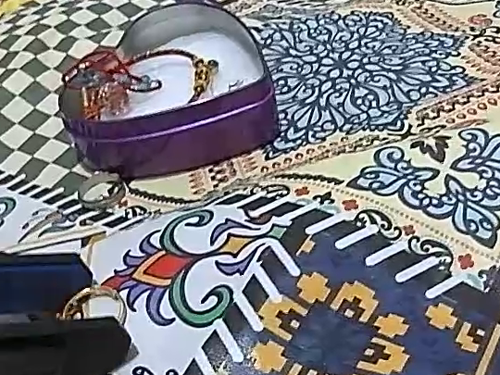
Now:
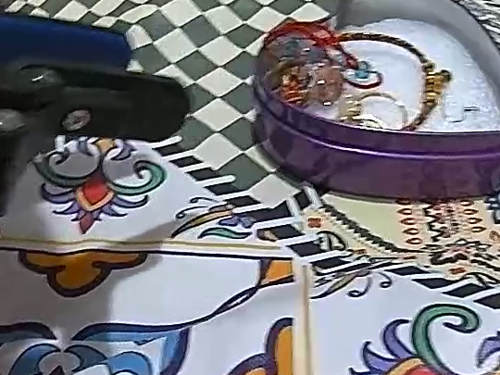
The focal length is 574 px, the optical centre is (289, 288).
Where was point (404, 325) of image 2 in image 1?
[156, 234]
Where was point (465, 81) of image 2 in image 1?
[231, 64]
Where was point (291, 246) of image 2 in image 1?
[105, 224]
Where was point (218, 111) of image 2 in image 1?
[52, 147]
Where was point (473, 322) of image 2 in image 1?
[208, 217]
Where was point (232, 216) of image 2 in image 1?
[62, 216]
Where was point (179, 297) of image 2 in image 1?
hidden
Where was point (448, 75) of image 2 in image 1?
[215, 63]
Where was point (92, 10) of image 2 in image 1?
out of view
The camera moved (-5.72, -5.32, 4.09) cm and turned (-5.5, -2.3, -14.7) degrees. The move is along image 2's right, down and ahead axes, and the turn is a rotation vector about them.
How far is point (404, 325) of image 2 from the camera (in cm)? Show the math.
In image 1: (156, 234)
Lens distortion: small
Corrected for the turn = (156, 234) rotated by (5.5, 2.3, 14.7) degrees = (203, 149)
Disparity in x = 203 − 404 = -201 px
Pixels from centre = 203 − 289 = -86 px
Depth = (focal length × move right − pixels from centre × move ahead) / disparity = (574 × (-5.72) − (-86) × 4.09) / (-201) = (-3283.28 − (-351.74)) / (-201) = -2931.54 / (-201) = 14.6 cm
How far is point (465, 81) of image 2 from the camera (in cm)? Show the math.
In image 1: (231, 64)
Lens distortion: too large to triangulate
Depth ≈ 20.8 cm
